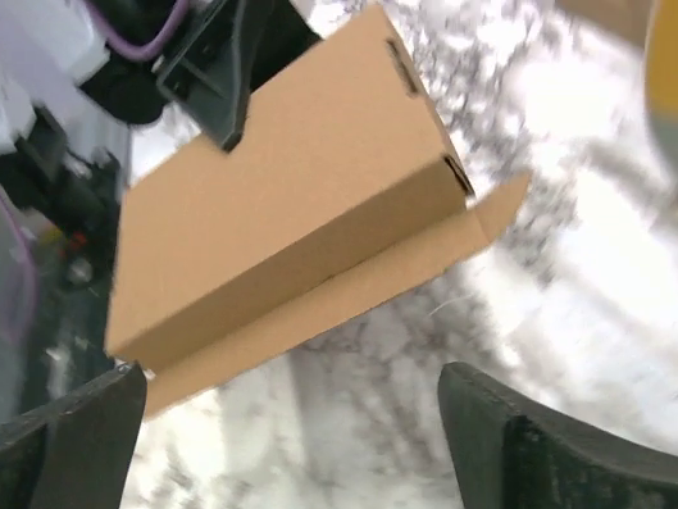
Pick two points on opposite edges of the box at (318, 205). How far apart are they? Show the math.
Actual span ≈ 19.7 cm
Edge pixels: (112, 354), (439, 118)
Span in the image = √((439 − 112)² + (354 − 118)²) = 403 px
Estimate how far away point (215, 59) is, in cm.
30.8
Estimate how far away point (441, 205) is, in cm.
21.1
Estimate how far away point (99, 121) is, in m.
0.691
